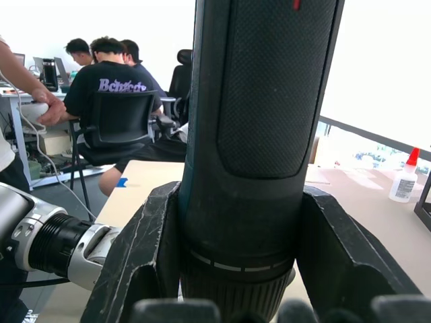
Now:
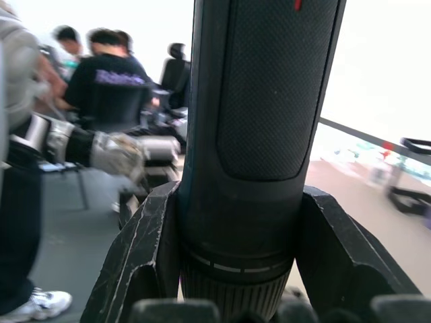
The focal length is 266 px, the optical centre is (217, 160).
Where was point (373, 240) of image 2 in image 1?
on the gripper
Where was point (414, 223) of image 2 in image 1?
out of view
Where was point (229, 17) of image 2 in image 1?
on the gripper
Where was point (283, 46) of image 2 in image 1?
on the gripper
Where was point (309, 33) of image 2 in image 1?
on the gripper
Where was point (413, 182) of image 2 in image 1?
out of view
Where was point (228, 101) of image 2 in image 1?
on the gripper
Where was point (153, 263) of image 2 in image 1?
on the gripper
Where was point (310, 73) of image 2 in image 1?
on the gripper
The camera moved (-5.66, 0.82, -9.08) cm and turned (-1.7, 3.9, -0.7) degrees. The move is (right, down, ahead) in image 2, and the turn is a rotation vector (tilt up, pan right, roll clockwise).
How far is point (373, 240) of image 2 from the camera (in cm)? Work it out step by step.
Same point in image 1: it moves with the camera, so can't triangulate
Estimated depth ≈ 6.2 cm
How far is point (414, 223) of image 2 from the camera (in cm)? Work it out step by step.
Same point in image 1: out of view, so can't triangulate
Estimated depth ≈ 54.1 cm
